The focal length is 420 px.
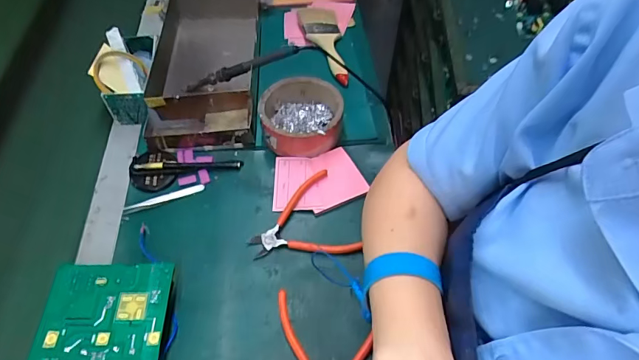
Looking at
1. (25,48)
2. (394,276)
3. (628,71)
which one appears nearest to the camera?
(628,71)

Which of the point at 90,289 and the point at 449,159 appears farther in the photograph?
the point at 90,289

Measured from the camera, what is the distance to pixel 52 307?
43.7 centimetres

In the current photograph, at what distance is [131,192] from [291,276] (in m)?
0.254

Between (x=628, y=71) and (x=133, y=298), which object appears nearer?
(x=628, y=71)

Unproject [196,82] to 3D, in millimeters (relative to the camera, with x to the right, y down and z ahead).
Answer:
(-199, -157, 658)

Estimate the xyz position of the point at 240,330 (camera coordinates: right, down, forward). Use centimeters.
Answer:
(-9.1, 17.3, 48.0)

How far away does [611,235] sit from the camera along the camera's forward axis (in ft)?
0.582

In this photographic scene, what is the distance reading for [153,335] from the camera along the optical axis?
0.426 meters

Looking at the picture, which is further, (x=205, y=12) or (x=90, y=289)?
(x=205, y=12)

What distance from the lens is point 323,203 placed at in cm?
56.2

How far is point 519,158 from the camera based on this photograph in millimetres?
253

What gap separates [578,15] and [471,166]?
10.9 centimetres

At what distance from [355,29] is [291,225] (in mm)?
451

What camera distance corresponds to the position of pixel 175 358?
45.4cm

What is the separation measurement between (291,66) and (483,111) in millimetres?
420

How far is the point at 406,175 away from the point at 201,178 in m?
0.336

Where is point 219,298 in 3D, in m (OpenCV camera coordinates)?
(-0.120, 0.141, 0.497)

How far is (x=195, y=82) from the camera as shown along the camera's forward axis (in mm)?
658

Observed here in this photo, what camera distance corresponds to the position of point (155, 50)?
650mm

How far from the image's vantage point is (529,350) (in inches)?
9.04

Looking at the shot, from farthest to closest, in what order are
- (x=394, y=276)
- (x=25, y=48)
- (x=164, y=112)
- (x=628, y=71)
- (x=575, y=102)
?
(x=25, y=48)
(x=164, y=112)
(x=394, y=276)
(x=575, y=102)
(x=628, y=71)

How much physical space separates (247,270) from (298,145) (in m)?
0.183
